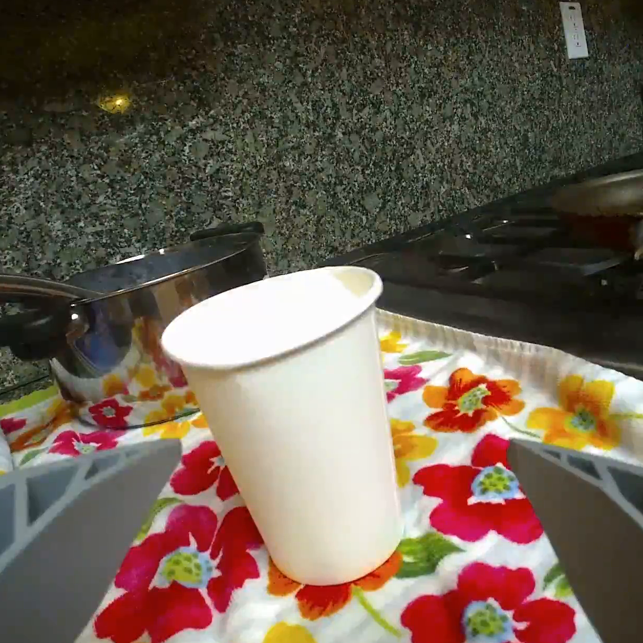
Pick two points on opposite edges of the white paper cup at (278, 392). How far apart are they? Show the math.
Real size ≈ 12.2 cm
Edge pixels: (269, 278), (294, 579)
Size in pixels = √((294 − 269)² + (579 − 278)²) = 302 px
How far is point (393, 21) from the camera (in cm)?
73.4
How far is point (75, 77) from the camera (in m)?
0.529
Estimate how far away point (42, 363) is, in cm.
55.0
